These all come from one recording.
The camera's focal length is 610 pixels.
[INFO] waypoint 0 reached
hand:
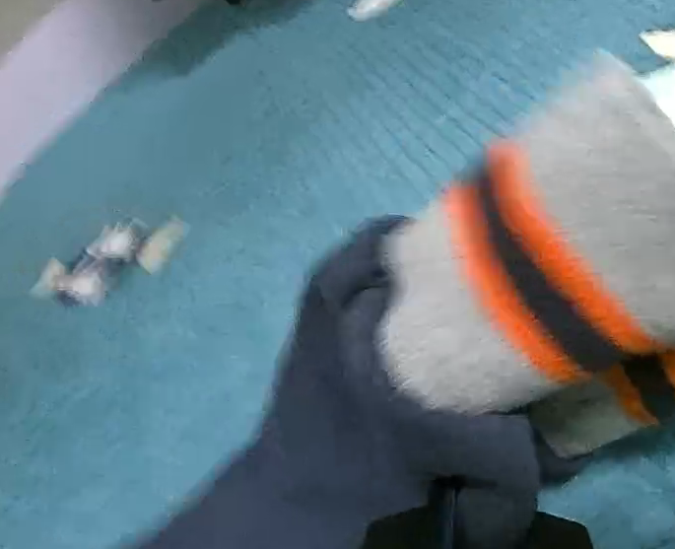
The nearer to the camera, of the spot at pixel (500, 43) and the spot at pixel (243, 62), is the spot at pixel (500, 43).
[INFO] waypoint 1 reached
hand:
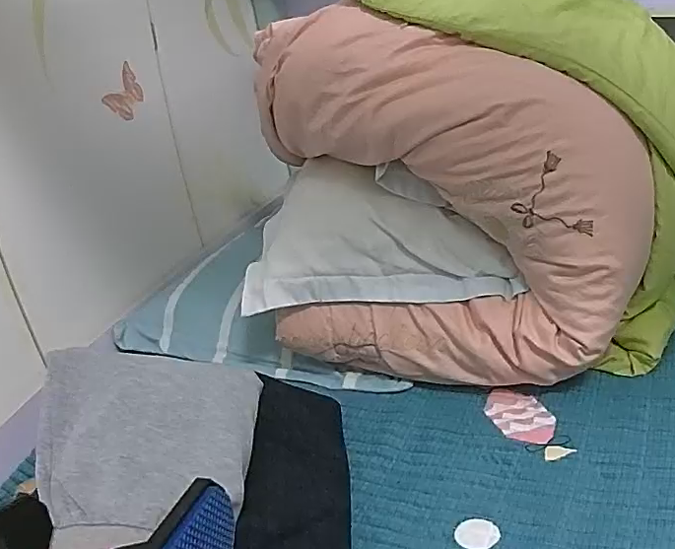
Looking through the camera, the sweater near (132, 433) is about 55 centimetres away.
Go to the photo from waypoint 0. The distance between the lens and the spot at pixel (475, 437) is 11 centimetres.
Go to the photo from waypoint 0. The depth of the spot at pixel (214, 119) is 43 centimetres.
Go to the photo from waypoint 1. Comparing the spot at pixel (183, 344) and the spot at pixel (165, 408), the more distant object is the spot at pixel (183, 344).
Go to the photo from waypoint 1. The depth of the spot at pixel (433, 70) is 66 centimetres.
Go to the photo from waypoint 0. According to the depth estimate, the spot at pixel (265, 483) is 17 centimetres from the camera.
